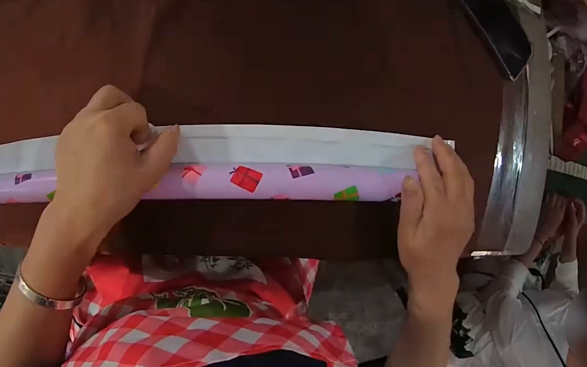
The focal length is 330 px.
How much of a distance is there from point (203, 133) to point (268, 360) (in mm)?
194

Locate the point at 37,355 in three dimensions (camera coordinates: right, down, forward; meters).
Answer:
(-0.208, 0.142, 0.179)

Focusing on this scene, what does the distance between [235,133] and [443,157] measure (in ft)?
0.675

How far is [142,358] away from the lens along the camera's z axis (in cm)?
15.2

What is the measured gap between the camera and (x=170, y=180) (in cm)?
25.3

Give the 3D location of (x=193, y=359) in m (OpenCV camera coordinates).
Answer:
(-0.052, 0.098, 0.155)

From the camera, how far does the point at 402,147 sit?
1.057 ft

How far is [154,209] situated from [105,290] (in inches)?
4.62

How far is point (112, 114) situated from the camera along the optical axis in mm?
208

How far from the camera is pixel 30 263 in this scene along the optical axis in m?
0.182

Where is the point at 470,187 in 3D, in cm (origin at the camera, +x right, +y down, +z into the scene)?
(18.5, -0.2, 30.1)

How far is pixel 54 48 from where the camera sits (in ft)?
0.773

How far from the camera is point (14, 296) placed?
0.175 m

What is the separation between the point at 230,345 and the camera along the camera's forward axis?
174mm

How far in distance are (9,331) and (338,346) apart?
0.270 metres

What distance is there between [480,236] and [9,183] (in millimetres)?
529

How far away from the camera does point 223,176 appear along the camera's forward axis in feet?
0.868
